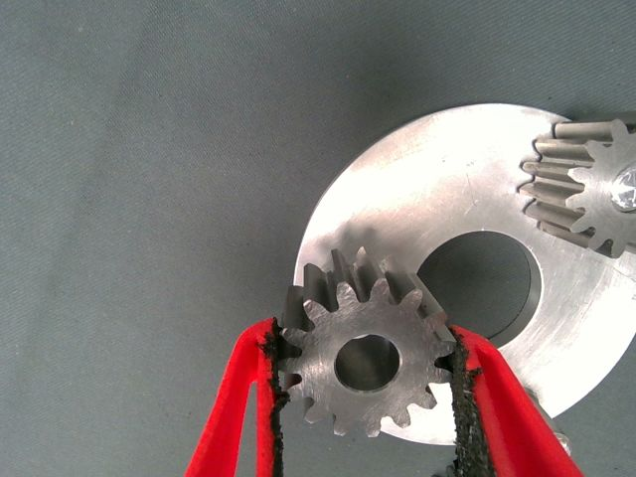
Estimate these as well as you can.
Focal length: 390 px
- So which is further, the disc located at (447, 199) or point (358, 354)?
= disc located at (447, 199)
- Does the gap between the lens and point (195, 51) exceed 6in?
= no
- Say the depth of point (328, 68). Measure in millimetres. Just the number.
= 129
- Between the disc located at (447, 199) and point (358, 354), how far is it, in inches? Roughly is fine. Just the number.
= 3
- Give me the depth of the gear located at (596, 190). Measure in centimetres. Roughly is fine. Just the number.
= 11
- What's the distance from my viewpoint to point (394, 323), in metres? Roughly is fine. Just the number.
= 0.09
